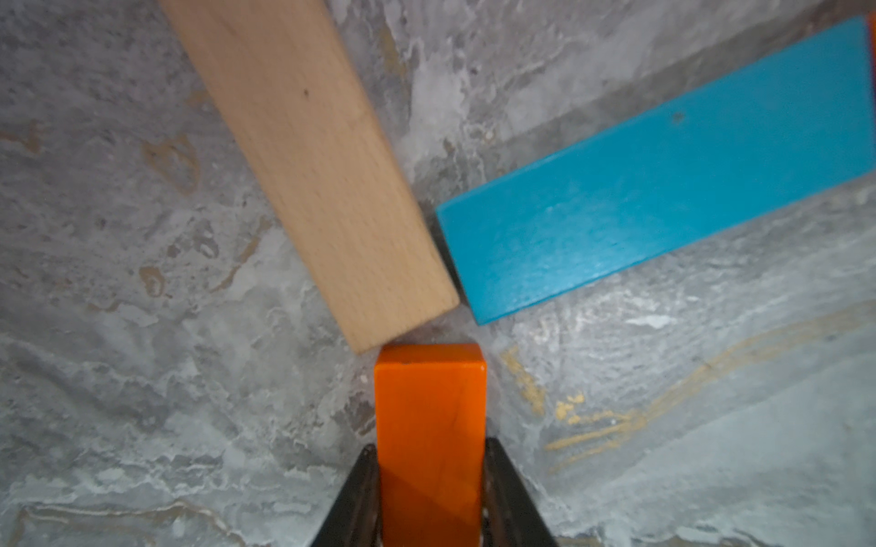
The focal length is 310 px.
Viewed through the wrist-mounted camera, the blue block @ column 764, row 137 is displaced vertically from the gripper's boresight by 0.084 meters up.
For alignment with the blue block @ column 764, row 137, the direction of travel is right.
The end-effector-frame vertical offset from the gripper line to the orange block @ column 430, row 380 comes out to 0.031 meters up.
